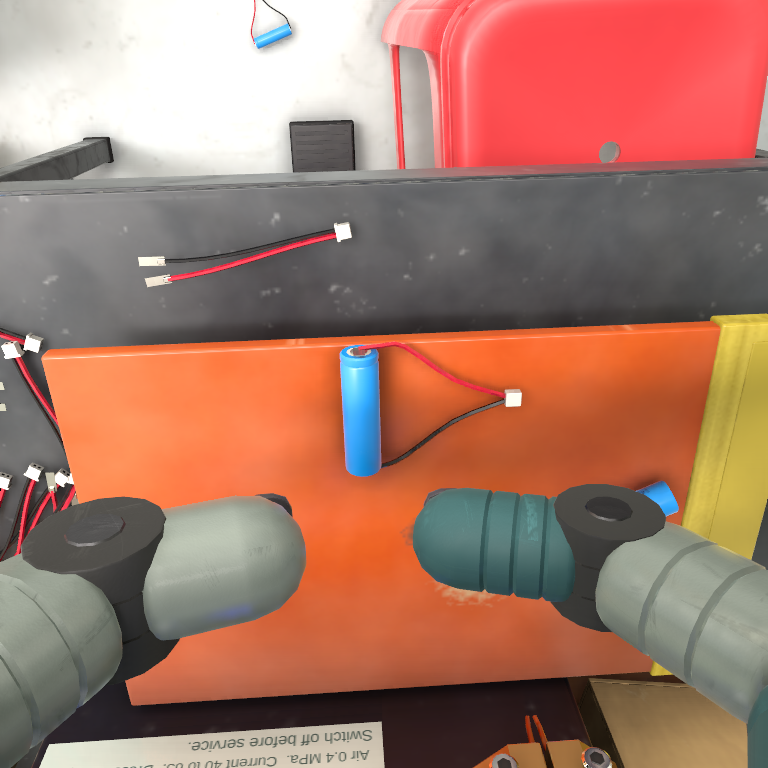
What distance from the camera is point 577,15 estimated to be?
0.511m

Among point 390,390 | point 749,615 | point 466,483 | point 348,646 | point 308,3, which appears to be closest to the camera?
point 749,615

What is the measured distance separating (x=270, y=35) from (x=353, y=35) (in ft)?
0.361

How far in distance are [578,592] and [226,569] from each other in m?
0.082

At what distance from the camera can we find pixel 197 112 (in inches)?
37.26

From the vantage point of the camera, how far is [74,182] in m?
0.283

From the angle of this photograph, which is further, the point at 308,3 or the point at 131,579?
the point at 308,3

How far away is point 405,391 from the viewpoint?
26.4cm

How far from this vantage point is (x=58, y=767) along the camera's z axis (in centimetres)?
30.8

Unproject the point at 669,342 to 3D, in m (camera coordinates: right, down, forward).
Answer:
(0.109, -0.016, 0.261)

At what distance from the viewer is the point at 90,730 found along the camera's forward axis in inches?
12.79

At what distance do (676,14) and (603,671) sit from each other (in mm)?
470

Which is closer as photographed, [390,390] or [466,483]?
[390,390]

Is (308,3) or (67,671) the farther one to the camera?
(308,3)

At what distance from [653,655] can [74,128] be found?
1.022 meters

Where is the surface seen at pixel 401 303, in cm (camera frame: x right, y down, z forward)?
(0.8, -3.5, 29.4)

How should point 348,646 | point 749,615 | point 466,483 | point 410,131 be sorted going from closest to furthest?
point 749,615 < point 466,483 < point 348,646 < point 410,131

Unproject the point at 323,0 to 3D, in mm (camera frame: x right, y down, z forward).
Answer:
(-79, -503, 897)

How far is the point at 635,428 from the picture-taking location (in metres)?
0.277

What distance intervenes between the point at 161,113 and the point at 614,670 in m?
0.900

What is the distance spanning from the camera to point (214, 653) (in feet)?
1.037

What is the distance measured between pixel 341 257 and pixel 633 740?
30.1 centimetres

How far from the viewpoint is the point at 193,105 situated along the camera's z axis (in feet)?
3.091
